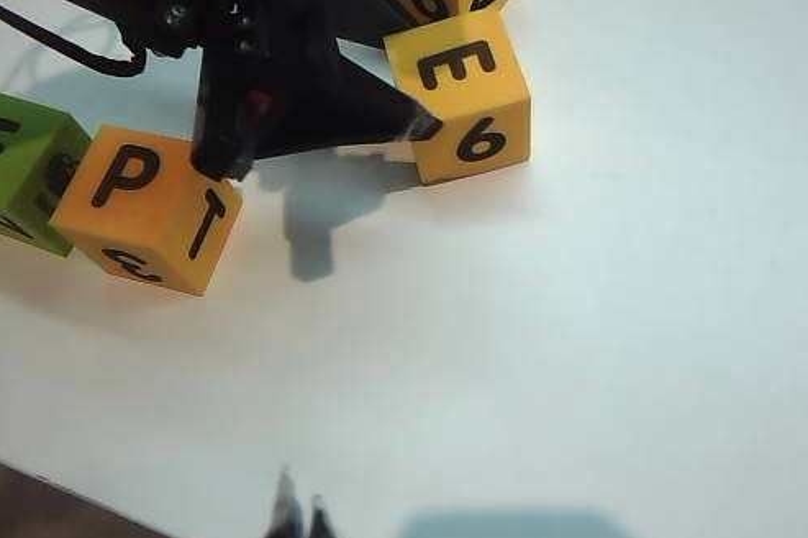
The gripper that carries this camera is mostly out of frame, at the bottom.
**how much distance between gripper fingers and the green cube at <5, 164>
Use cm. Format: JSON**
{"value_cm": 27.8}

